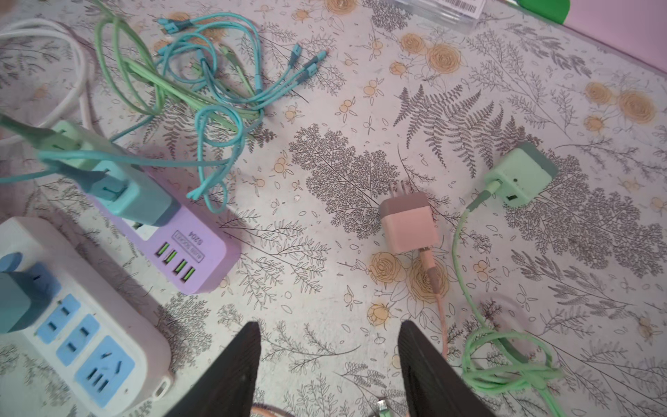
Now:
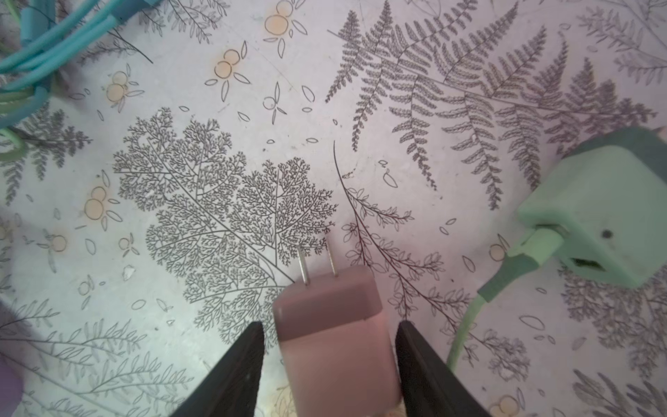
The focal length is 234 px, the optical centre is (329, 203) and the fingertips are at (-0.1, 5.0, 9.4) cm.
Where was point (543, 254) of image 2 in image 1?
[493, 189]
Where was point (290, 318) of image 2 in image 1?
[391, 206]
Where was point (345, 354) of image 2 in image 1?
[414, 220]
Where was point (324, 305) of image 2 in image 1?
[404, 201]
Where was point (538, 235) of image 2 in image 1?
[491, 183]
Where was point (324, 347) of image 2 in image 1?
[405, 217]
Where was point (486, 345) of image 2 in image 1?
[471, 237]
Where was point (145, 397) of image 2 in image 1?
[306, 256]
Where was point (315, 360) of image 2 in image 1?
[401, 222]
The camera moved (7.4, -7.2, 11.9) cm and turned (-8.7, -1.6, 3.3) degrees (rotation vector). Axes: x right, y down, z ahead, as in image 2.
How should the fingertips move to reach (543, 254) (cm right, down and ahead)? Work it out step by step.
Same point in image 1: (493, 189)
Lens distortion: small
Corrected for the turn = (493, 189) rotated by (8.7, 1.6, -3.3) degrees = (505, 142)
Shift in y = 142 − 254 = -112 px
Pixels from centre = 142 − 203 = -61 px
Depth = (focal length × move down − pixels from centre × move ahead) ÷ shift = (234 × (-7.2) − (-61) × 11.9) ÷ (-112) = (-1684.8 − (-725.9)) ÷ (-112) = -958.9 ÷ (-112) = 8.6 cm
Right of the camera = (x − centre x) × depth ÷ focal length = (543 − 329) × 8.6 ÷ 234 = 7.9 cm
Down from the camera = (y − centre y) × depth ÷ focal length = (254 − 203) × 8.6 ÷ 234 = 1.9 cm
From the fingertips = (right, down, depth) − fingertips = (7.9, 1.9, 8.6) − (-0.1, 5.0, 9.4) = (8.0, -3.1, -0.8) cm
If I closed now, would that point be between the fingertips? no
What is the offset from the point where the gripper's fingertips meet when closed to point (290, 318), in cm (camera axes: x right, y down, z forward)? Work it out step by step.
Same point in image 1: (391, 206)
Lens distortion: small
Corrected for the turn = (391, 206) rotated by (8.7, 1.6, -3.3) degrees = (398, 166)
Shift in y = 166 − 318 = -152 px
Pixels from centre = 166 − 203 = -37 px
Depth = (focal length × move down − pixels from centre × move ahead) ÷ shift = (234 × (-7.2) − (-37) × 11.9) ÷ (-152) = (-1684.8 − (-440.3)) ÷ (-152) = -1244.5 ÷ (-152) = 8.2 cm
Right of the camera ≈ -1.4 cm
Down from the camera ≈ 3.8 cm
From the fingertips = (right, down, depth) − fingertips = (-1.4, 3.8, 8.2) − (-0.1, 5.0, 9.4) = (-1.3, -1.2, -1.2) cm
If I closed now, would that point be between the fingertips? maybe
